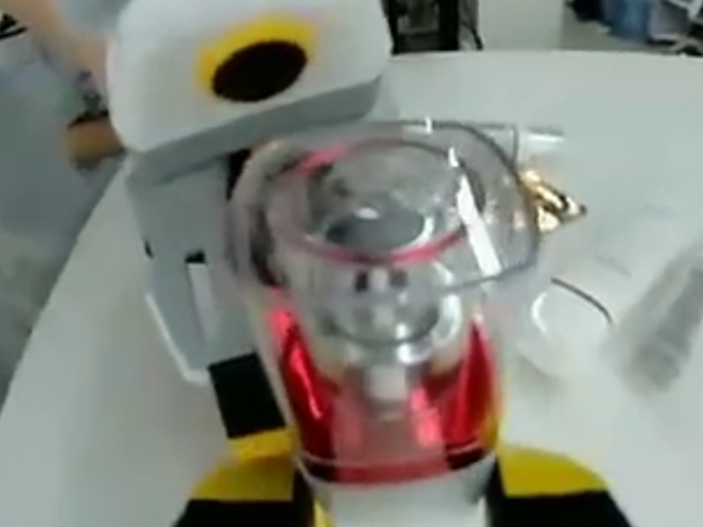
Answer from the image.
### For the surface at (311, 58) and the surface at (195, 229), whose distance to the camera is larger?
the surface at (195, 229)

### Which of the surface at (109, 331) and the surface at (33, 197) is the camera farther from?
the surface at (33, 197)

### Estimate the camera's range to the gold wrapper at (556, 206). Roughly is fine. Say it as you would aloud.
three hundred seventeen millimetres

